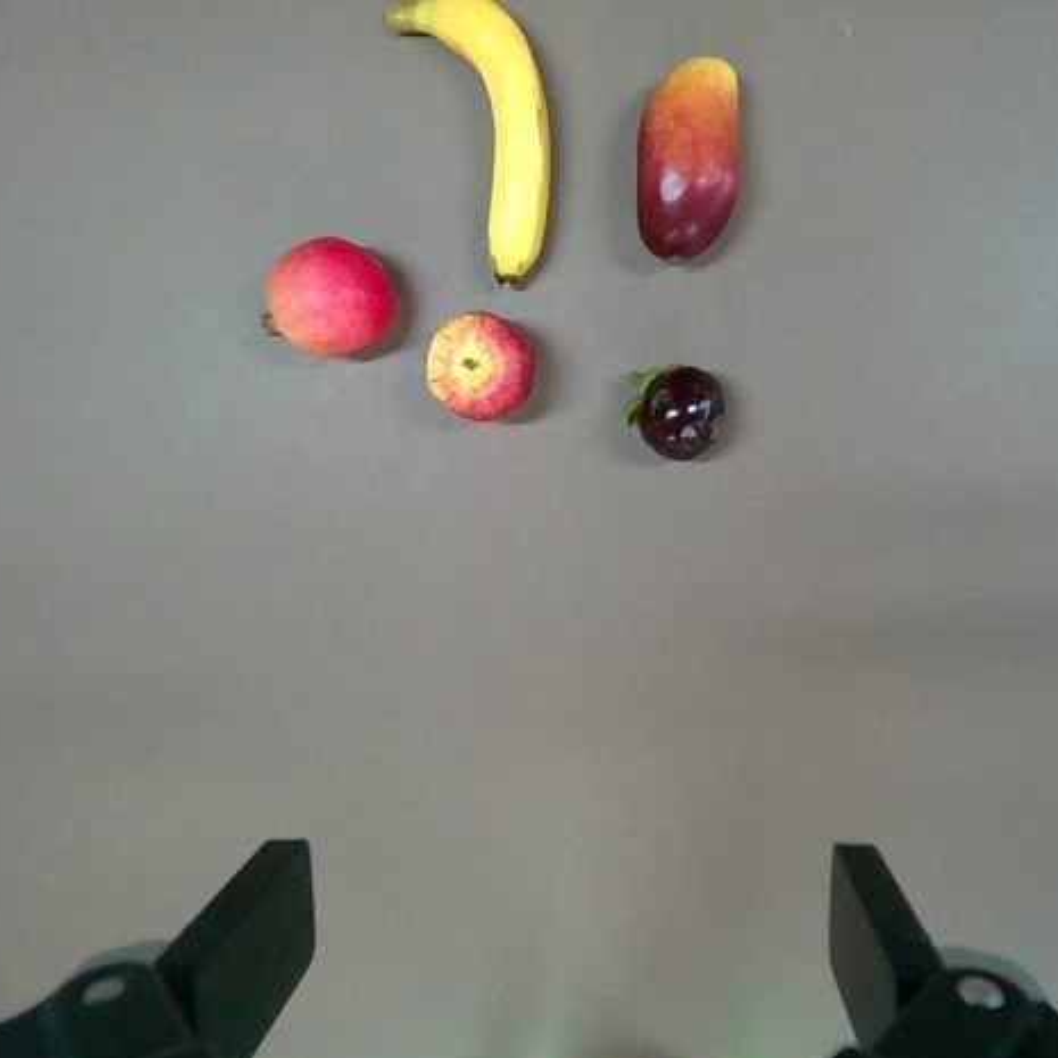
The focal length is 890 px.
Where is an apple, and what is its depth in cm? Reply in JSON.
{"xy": [478, 358], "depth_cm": 55.6}
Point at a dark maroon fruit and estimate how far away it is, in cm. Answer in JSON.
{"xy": [676, 408], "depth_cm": 56.3}
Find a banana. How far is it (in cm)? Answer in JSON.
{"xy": [519, 176], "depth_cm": 55.8}
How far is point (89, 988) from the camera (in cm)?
10.3
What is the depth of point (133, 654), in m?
0.671
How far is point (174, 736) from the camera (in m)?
0.681
